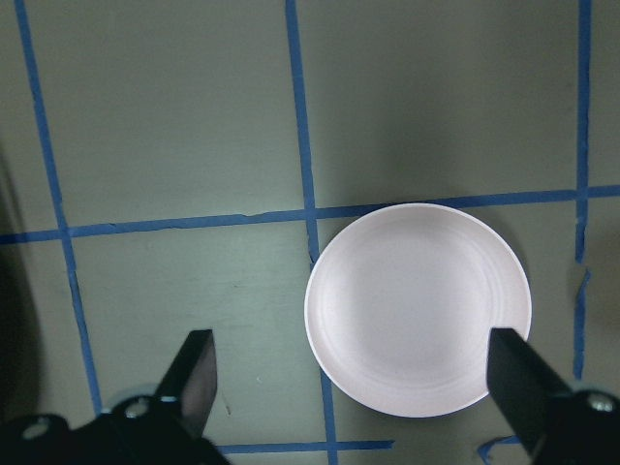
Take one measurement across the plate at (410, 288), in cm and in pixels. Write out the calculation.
True span ≈ 19.6 cm
Edges: (352, 398), (477, 219)
Span in the image = √((477 − 352)² + (398 − 219)²) = 218 px
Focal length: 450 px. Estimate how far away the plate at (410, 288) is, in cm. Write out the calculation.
Distance from the camera = focal length × true span / span in the image = 450 × 19.6 / 218 = 40.5 cm
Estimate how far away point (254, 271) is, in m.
0.431
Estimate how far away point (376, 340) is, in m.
0.429
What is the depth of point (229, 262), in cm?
43.0
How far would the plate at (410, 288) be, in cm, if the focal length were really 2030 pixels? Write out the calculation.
Distance from the camera = focal length × true span / span in the image = 2030 × 19.6 / 218 = 182.5 cm
